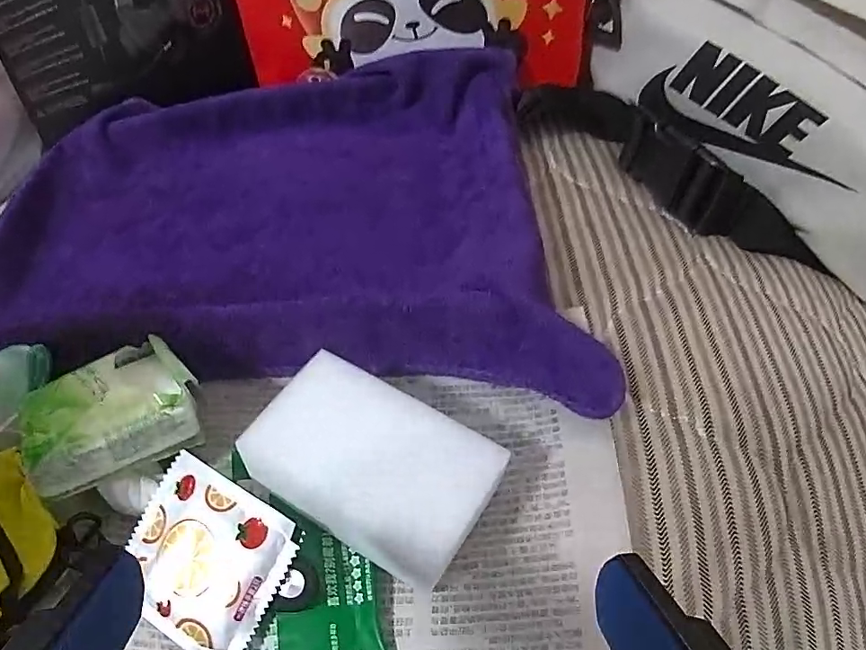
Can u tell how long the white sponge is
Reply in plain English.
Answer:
I make the white sponge about 8.0 centimeters.
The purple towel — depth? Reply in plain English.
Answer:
I'd estimate 28.9 centimeters.
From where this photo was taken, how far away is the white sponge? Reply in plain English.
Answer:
That's 18.1 centimeters.
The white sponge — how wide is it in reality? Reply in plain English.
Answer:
Close to 5.2 centimeters.
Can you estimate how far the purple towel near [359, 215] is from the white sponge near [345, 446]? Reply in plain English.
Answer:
Roughly 15.8 centimeters.
